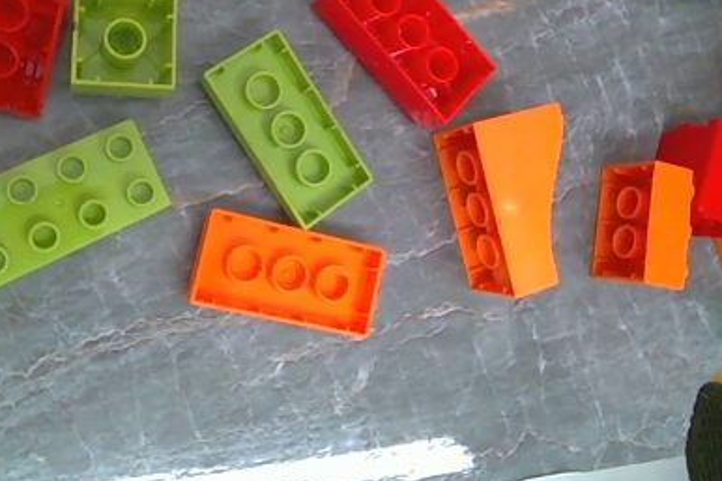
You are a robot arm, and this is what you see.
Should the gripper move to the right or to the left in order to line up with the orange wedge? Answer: right
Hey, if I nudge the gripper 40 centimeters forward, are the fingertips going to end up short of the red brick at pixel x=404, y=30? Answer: No.
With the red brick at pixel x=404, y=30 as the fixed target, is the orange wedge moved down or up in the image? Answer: up
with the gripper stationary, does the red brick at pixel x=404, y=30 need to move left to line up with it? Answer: Yes.
